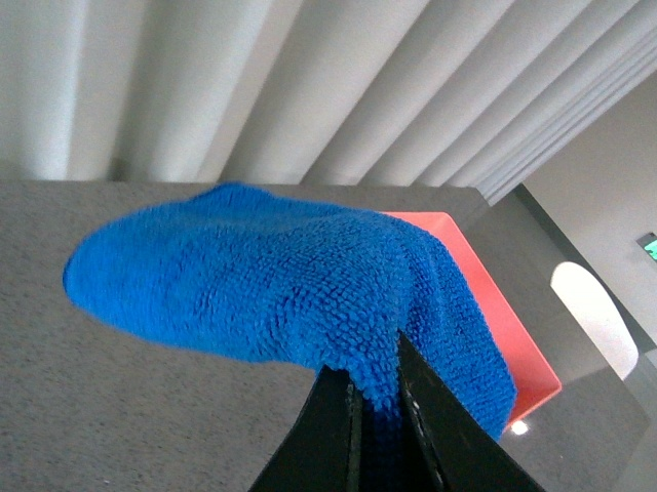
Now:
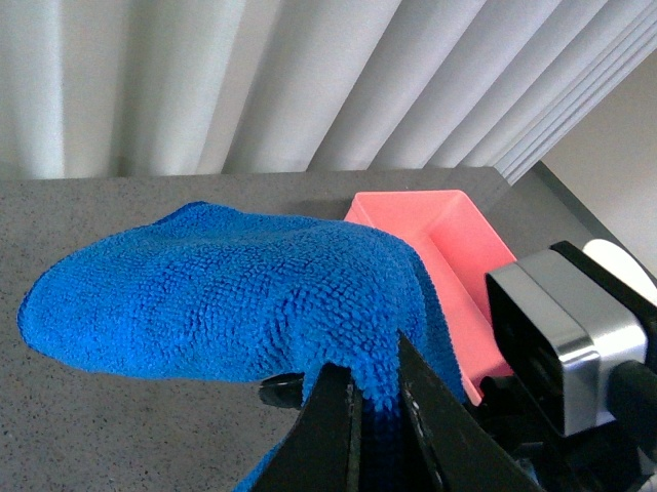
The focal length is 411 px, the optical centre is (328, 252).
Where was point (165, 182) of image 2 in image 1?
[164, 189]
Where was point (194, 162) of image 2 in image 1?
[194, 170]
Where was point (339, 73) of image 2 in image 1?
[340, 96]
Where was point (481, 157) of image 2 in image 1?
[466, 178]
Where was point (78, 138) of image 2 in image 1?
[84, 143]
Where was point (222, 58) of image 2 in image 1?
[232, 78]
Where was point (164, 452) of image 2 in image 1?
[158, 458]
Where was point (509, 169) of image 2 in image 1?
[490, 191]
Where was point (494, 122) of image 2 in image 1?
[480, 147]
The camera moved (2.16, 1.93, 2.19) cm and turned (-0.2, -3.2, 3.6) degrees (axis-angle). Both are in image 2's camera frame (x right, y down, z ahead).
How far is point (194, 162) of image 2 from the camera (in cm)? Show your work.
Same point in image 1: (194, 170)
Lens distortion: small
With the camera's turn undone = (194, 170) rotated by (0.2, 3.2, -3.6) degrees = (214, 178)
Disparity in x = 214 − 194 = 20 px
Pixels from centre = 214 − 328 = -114 px
Depth = (focal length × move right − pixels from centre × move ahead) / disparity = (411 × 2.16 − (-114) × 2.19) / 20 = (887.76 − (-249.66)) / 20 = 1137.42 / 20 = 56.9 cm
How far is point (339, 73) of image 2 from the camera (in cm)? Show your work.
Same point in image 1: (340, 96)
Lens distortion: small
With the camera's turn undone = (340, 96) rotated by (0.2, 3.2, -3.6) degrees = (353, 93)
Disparity in y = 93 − 73 = 20 px
Pixels from centre = 93 − 252 = -159 px
Depth = (focal length × move down − pixels from centre × move ahead) / disparity = (411 × 1.93 − (-159) × 2.19) / 20 = (793.23 − (-348.21)) / 20 = 1141.44 / 20 = 57.1 cm
